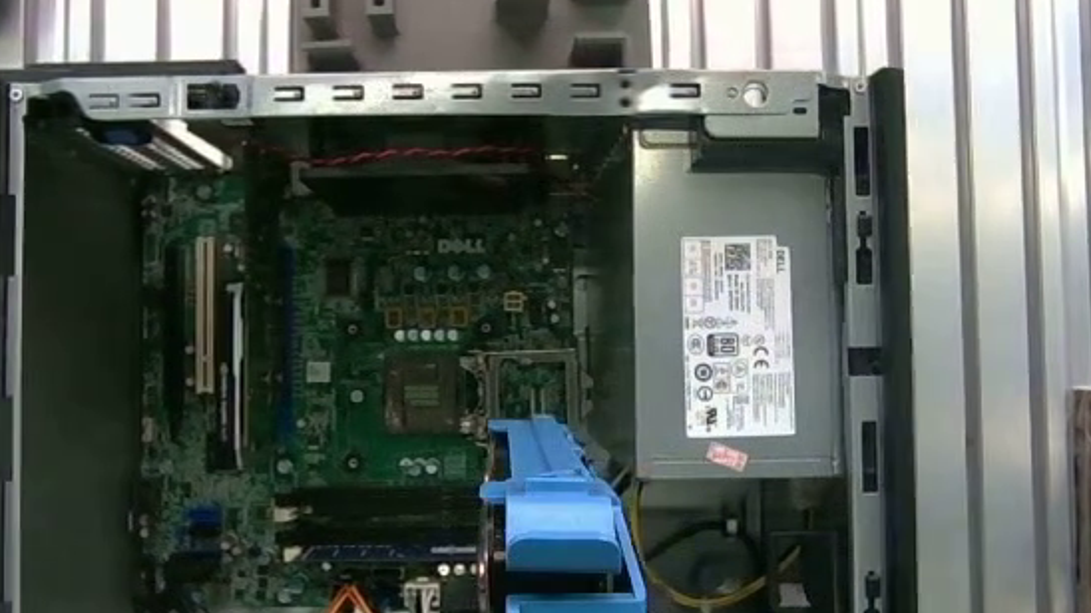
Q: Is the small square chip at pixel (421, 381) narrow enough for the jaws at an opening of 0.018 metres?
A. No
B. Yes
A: A
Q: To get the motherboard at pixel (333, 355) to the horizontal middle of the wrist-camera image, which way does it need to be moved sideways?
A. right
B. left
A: A
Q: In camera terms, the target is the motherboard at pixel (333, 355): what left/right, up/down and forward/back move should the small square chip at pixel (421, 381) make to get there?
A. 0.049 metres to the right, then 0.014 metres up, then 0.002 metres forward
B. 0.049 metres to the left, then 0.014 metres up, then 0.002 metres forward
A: B
